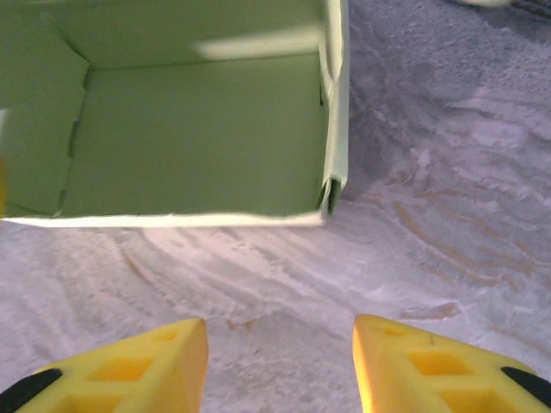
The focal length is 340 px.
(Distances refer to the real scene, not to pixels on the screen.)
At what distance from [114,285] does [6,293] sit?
60 millimetres

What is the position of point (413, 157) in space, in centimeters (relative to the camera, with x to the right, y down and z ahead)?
(6.7, -2.4, 16.3)

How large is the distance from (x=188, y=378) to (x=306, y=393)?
0.076m

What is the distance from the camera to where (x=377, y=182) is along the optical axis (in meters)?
0.161

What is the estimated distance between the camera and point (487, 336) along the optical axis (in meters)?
0.134

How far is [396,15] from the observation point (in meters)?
0.192

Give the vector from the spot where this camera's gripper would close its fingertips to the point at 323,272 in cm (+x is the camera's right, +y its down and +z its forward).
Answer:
(2.0, -0.6, 5.8)

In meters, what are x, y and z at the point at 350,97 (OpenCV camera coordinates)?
(0.039, -0.058, 0.178)

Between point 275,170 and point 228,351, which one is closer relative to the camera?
point 228,351

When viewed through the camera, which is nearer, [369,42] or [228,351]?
[228,351]

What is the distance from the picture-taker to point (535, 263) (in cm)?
14.0

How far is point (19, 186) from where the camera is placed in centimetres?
15.7

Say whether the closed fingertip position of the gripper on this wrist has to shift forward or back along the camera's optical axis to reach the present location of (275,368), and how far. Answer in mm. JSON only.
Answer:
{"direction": "forward", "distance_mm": 48}

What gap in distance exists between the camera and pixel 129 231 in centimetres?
17.2

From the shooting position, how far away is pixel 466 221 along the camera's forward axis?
5.89 inches

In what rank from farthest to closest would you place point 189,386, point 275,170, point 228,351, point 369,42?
point 369,42 > point 275,170 > point 228,351 > point 189,386

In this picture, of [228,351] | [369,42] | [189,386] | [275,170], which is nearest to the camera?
[189,386]

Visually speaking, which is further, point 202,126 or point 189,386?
point 202,126

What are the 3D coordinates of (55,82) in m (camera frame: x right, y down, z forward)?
(-0.117, -0.066, 0.176)

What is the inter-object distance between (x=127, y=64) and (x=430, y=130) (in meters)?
0.173

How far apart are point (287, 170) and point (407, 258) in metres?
0.069

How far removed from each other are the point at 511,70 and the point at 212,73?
15.8cm

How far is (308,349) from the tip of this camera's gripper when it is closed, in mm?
56

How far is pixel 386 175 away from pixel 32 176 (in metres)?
0.173

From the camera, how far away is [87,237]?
174mm

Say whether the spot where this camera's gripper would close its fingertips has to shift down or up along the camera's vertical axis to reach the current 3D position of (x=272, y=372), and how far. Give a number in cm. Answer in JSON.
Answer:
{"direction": "down", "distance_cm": 3.5}

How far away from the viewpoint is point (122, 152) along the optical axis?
7.21 inches
